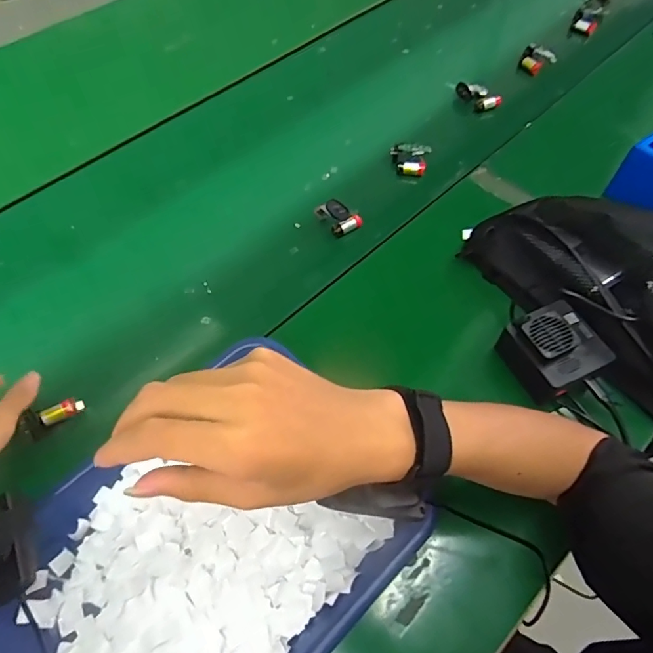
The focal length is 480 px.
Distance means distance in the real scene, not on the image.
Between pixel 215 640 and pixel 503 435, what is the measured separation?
267 mm

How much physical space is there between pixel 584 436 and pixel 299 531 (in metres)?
0.239

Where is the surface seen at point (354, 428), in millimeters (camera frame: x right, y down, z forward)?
(15, 55, 262)

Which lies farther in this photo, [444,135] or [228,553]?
[444,135]

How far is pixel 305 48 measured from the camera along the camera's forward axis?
827mm

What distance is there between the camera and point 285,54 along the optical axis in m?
0.814

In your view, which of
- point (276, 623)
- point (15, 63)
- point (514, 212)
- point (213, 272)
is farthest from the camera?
point (15, 63)

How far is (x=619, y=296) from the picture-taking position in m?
0.532

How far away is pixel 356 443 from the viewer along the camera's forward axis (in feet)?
0.851

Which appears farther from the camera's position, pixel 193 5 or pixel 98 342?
pixel 193 5

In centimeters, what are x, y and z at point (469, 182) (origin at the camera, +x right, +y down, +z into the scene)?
(19.4, -19.7, 65.6)

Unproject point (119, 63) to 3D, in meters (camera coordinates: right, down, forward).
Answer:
(-0.356, -0.450, 0.807)

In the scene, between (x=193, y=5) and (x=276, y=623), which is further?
(x=193, y=5)

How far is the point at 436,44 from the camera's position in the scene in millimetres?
841

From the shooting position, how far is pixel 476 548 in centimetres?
41.5

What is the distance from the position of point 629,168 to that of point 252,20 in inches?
25.95

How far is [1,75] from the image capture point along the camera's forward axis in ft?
2.536

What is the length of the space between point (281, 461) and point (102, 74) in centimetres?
83.1

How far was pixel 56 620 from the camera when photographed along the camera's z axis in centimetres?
38.9

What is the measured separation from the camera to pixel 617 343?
1.536 feet

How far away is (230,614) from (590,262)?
49.6 cm

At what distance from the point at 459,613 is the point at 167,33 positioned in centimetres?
94.3

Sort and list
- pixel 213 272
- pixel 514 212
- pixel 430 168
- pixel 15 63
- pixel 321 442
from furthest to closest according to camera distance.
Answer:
1. pixel 15 63
2. pixel 430 168
3. pixel 213 272
4. pixel 514 212
5. pixel 321 442
